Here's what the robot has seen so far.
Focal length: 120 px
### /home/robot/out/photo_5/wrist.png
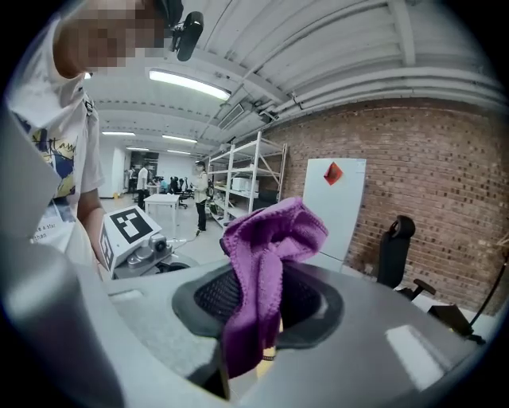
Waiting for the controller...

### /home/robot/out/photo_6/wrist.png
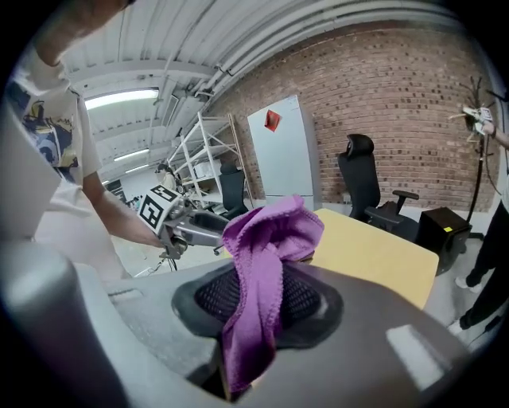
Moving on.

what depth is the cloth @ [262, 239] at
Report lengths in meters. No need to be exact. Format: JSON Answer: {"result_m": 0.1}
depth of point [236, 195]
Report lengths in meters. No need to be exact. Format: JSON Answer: {"result_m": 1.5}
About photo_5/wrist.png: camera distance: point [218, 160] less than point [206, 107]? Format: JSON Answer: {"result": false}
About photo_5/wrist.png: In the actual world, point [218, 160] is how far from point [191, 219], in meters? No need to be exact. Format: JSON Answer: {"result_m": 2.0}
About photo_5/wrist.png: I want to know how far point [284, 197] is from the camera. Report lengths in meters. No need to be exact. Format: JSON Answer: {"result_m": 2.1}
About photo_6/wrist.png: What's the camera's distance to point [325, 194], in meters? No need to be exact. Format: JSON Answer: {"result_m": 1.4}
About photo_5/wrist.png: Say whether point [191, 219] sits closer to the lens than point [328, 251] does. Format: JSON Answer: {"result": false}
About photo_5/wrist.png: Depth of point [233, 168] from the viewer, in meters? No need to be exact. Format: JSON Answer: {"result_m": 2.2}
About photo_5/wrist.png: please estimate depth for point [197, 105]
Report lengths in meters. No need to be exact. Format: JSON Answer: {"result_m": 2.1}
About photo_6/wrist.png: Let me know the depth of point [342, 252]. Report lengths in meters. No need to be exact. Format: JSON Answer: {"result_m": 0.3}
